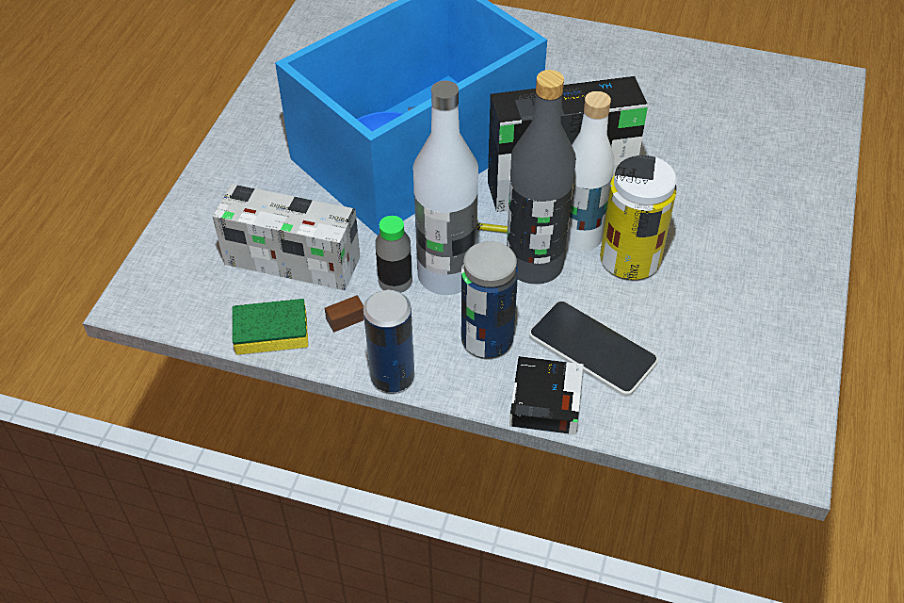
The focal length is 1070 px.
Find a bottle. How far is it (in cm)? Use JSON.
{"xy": [541, 187], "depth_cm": 124.1}
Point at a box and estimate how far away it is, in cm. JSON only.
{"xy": [287, 236], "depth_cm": 131.7}
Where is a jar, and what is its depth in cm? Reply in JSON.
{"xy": [637, 217], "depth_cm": 128.4}
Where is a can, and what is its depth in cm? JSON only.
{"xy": [389, 340], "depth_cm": 118.4}
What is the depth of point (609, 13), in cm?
300.1
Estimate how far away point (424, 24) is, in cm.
152.8
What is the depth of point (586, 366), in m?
1.28
